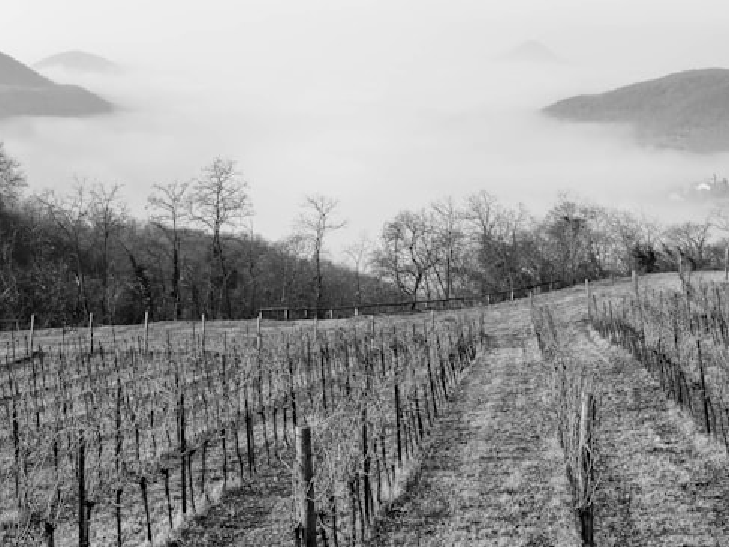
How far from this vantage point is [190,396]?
86.6 feet

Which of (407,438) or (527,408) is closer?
(407,438)

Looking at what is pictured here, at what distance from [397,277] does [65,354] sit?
44368 mm

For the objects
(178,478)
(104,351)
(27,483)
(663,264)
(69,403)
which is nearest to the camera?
(27,483)

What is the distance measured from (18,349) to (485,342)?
2028 centimetres

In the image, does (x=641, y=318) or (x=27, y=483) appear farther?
(x=641, y=318)

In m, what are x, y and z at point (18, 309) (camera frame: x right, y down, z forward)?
(-22.63, 2.45, 53.88)

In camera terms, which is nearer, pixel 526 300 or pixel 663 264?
pixel 526 300

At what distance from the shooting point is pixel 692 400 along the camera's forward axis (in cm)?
2218

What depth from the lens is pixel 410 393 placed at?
21.9 metres

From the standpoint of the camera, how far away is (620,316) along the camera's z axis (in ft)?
130

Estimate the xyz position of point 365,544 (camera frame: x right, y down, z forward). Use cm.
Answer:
(-4, 412, 1359)

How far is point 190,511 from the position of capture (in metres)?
15.0

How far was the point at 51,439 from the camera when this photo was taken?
64.6 ft

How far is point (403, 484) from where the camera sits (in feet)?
54.7

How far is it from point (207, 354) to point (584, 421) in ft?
70.3

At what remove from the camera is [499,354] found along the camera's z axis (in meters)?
35.4

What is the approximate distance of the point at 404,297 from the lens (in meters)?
76.1

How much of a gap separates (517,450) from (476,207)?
6422cm

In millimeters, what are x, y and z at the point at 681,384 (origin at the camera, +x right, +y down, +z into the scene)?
(7200, 2525, 21792)

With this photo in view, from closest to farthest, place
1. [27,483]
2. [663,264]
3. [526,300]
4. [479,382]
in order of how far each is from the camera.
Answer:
[27,483], [479,382], [526,300], [663,264]

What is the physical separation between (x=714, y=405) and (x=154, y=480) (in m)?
13.5

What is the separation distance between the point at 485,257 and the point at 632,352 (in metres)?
48.2
